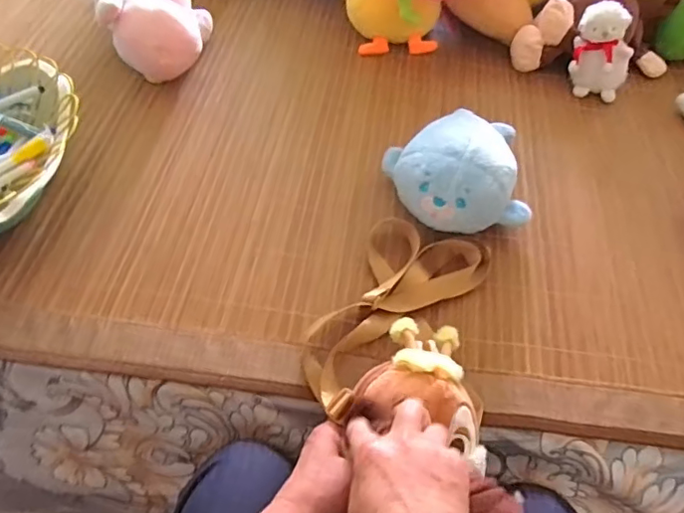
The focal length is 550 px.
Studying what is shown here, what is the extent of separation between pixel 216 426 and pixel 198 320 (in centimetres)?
10.9

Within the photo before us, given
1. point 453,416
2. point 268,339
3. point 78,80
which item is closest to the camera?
point 453,416

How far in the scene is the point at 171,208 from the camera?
0.671 m

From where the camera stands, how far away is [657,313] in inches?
24.30

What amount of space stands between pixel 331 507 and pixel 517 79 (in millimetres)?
689

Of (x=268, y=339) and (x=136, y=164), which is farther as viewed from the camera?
(x=136, y=164)

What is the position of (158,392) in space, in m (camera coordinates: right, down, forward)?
(-0.182, 0.135, 0.572)

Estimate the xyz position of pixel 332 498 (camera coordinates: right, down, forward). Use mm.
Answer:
(-7, 195, 458)

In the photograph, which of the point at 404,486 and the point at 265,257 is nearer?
the point at 404,486

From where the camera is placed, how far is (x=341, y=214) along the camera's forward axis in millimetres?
674

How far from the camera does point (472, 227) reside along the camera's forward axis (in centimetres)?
62.8

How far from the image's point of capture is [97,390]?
0.580 metres

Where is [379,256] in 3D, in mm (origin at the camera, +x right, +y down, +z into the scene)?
(44, -1, 634)

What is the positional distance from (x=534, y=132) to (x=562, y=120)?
2.36 inches

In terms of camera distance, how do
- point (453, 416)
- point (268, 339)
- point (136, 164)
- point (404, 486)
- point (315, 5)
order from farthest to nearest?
point (315, 5), point (136, 164), point (268, 339), point (453, 416), point (404, 486)

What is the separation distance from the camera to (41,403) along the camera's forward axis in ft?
1.943

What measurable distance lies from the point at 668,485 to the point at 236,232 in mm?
528

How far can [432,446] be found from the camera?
1.380ft

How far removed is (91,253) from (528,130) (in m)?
0.595

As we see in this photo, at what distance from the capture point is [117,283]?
0.612 meters

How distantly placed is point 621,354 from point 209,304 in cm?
44.5

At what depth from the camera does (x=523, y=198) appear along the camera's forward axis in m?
0.710
